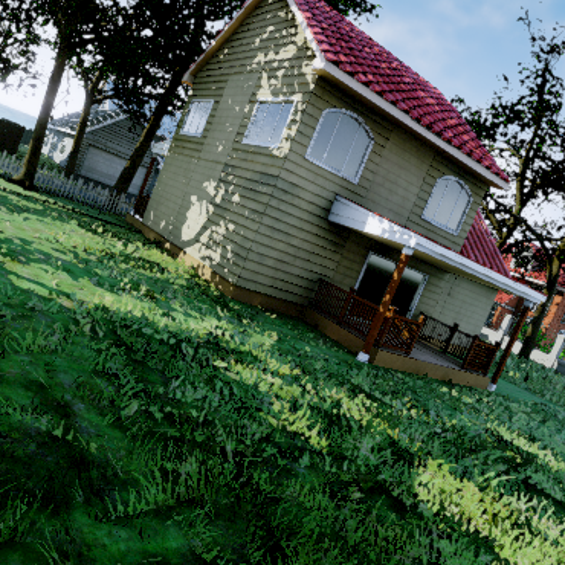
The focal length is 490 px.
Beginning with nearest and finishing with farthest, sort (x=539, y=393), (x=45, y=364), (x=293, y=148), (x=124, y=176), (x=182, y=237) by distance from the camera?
(x=45, y=364) < (x=293, y=148) < (x=182, y=237) < (x=539, y=393) < (x=124, y=176)

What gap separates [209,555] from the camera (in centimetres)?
324

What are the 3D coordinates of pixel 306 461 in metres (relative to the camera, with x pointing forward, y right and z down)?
(5.28, 0.23, 1.86)

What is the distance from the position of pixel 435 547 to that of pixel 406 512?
646 mm

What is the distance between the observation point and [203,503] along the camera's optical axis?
152 inches

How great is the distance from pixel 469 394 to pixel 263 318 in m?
5.66

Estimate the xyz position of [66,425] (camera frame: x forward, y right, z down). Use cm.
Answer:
(405, -183, 119)

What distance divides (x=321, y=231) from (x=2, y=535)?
38.2 ft

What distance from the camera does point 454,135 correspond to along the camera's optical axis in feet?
51.3

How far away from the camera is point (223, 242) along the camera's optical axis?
1364 cm

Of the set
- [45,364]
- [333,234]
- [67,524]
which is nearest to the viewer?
[67,524]

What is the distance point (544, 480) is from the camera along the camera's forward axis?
800 cm

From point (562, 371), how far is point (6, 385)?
3182cm

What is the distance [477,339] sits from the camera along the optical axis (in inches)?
560

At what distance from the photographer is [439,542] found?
15.2 ft

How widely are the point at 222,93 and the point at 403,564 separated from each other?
1496 cm

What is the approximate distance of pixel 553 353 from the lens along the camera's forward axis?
30.4m

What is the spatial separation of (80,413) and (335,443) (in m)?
2.90

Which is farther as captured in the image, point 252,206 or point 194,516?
point 252,206

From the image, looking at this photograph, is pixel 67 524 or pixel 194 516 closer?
pixel 67 524

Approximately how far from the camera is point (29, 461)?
11.2 feet

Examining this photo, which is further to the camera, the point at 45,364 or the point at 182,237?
the point at 182,237

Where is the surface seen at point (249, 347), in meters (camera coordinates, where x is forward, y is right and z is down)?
(8.82, -0.62, 1.13)
